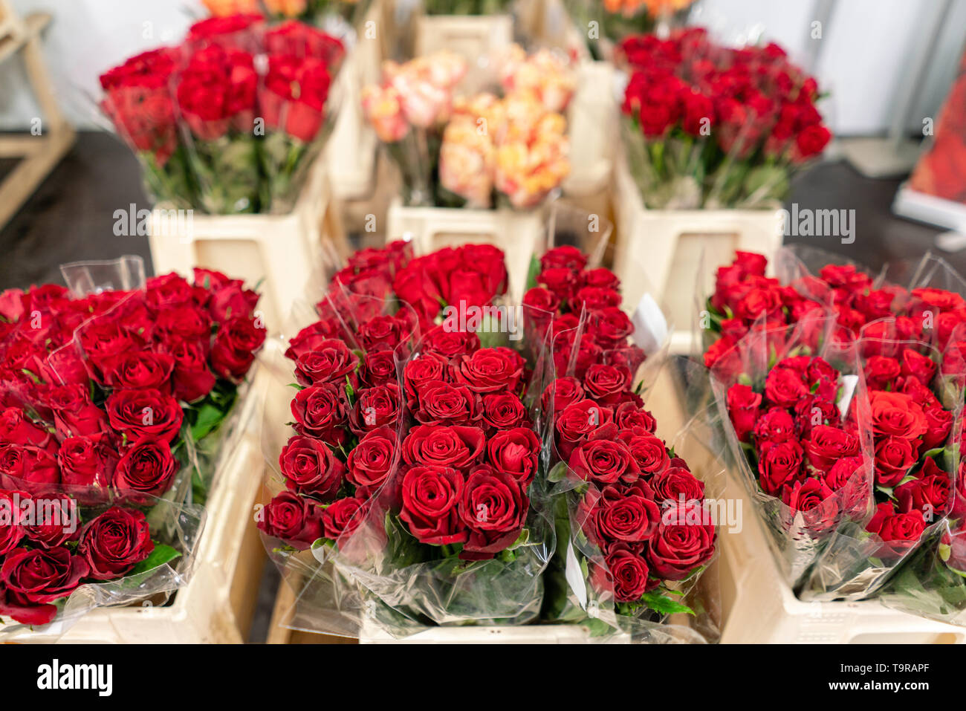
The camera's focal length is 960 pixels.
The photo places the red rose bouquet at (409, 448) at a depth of 33.3in.
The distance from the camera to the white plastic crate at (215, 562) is 40.1in.
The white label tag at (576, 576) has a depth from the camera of 33.8in.
